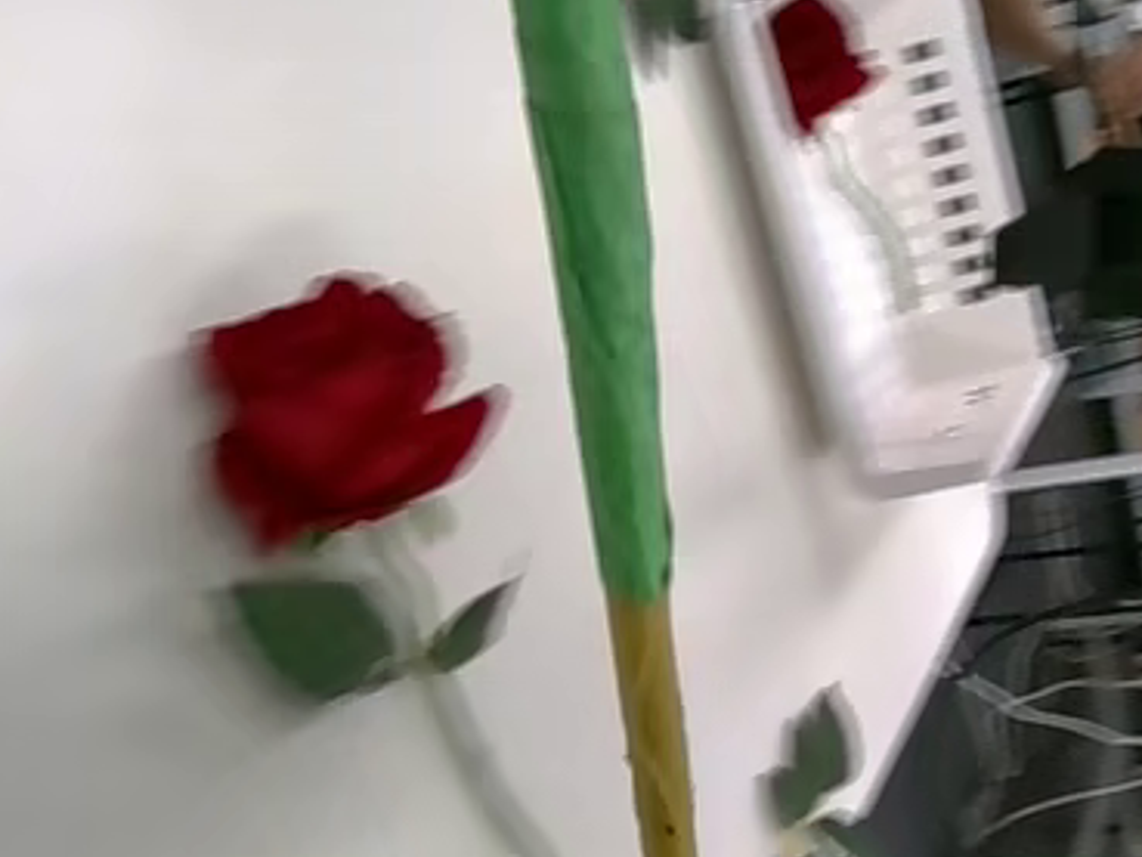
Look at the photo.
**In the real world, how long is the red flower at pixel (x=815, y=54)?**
The physical length of the red flower at pixel (x=815, y=54) comes to roughly 0.075 metres.

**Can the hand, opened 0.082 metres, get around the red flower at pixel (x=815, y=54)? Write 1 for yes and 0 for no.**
1

